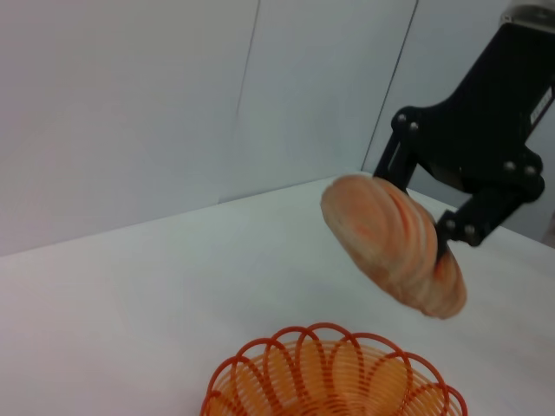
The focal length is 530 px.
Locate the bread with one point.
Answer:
(390,243)

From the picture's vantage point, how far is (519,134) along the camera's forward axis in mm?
275

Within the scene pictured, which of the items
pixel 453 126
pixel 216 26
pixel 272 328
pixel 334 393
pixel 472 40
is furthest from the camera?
pixel 472 40

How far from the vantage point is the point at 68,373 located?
338mm

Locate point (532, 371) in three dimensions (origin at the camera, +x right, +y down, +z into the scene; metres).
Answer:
(0.230, 0.142, 0.471)

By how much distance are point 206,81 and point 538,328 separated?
1.391 feet

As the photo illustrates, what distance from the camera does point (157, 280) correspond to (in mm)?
461

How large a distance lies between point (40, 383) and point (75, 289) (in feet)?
0.347

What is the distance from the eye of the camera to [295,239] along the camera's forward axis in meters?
0.609

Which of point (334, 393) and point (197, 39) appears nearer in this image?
point (334, 393)

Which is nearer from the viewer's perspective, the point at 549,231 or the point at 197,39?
the point at 197,39

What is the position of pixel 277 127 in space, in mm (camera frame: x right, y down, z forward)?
(7, -107, 679)

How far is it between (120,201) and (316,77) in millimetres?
326

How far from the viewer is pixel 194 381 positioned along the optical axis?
1.175 ft

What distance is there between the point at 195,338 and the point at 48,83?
0.731ft

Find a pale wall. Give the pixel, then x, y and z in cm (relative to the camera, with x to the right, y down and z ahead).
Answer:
(131,104), at (-12.5, -9.5, 47.5)

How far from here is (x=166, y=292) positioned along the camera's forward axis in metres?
0.447

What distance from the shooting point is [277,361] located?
1.111 feet

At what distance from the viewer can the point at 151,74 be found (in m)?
0.478
